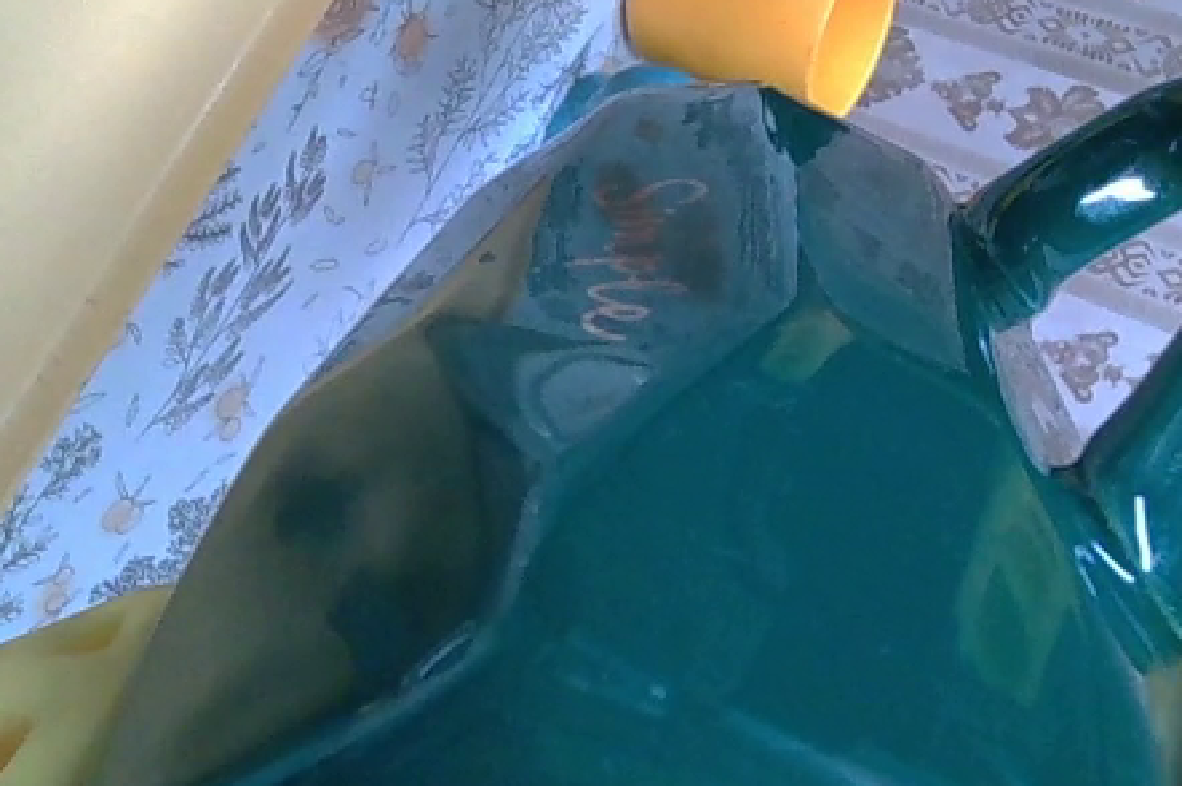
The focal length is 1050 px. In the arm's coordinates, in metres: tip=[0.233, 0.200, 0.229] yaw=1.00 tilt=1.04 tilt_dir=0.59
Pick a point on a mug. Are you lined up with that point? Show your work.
Mug: pixel (798, 522)
Where the gripper would land if lowered straight down: left of the picture
Gap right in the picture ≈ -0.004 m
Gap up in the picture ≈ 0.038 m
Picture right, in the arm's axes = (cos(yaw), sin(yaw)) = (cos(1.00), sin(1.00)) = (0.540, 0.841)
Picture up, in the arm's axes = (-sin(yaw), cos(yaw)) = (-0.841, 0.540)
Move = gap right × picture right + gap up × picture up = -0.004 × (0.540, 0.841) + 0.038 × (-0.841, 0.540) = (-0.034, 0.017) m
Target = tip + move = (0.233, 0.200) + (-0.034, 0.017) = (0.199, 0.217) m
Length of the move = √((-0.034)² + 0.017²) = 0.038 m
Lined up (within 0.02 m)? 0.038 ≥ 0.02, so no
